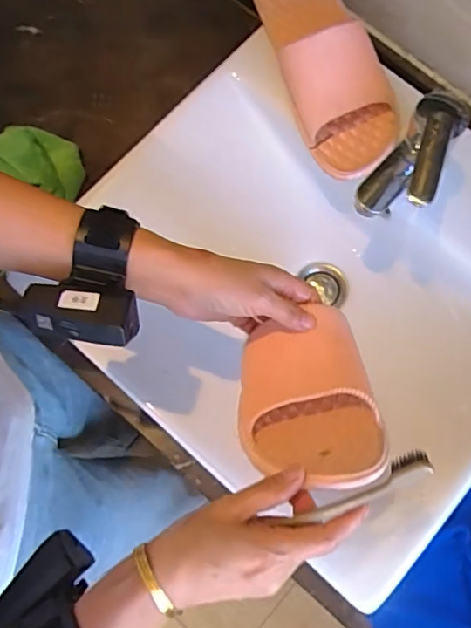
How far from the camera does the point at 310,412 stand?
44.0 cm

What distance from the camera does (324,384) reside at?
0.397 m

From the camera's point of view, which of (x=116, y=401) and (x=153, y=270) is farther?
(x=116, y=401)

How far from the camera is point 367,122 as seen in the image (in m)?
0.564

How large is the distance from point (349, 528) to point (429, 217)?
13.43 inches

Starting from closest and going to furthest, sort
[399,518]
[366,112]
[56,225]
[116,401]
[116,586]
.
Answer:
[116,586]
[56,225]
[399,518]
[366,112]
[116,401]

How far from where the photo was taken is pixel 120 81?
29.21 inches

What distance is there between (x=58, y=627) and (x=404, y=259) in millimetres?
467

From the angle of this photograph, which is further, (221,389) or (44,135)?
(44,135)

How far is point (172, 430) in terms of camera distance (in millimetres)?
528

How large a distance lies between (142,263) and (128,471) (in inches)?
15.63

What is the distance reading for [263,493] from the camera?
1.157 ft

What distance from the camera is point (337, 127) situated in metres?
0.565

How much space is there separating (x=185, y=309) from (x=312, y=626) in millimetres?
1107

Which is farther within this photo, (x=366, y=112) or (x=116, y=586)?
(x=366, y=112)

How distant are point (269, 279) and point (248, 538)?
174 mm

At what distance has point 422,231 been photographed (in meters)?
0.576

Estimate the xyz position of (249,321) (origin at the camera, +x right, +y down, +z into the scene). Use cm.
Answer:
(1.3, 0.6, 47.2)

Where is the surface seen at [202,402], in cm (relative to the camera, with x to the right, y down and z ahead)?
(-3.1, 8.5, 55.5)

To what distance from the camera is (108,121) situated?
735 mm

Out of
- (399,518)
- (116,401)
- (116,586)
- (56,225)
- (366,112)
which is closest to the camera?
(116,586)

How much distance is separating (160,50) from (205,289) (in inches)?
19.20

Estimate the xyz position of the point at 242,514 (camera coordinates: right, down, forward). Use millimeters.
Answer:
(5, 121, 349)
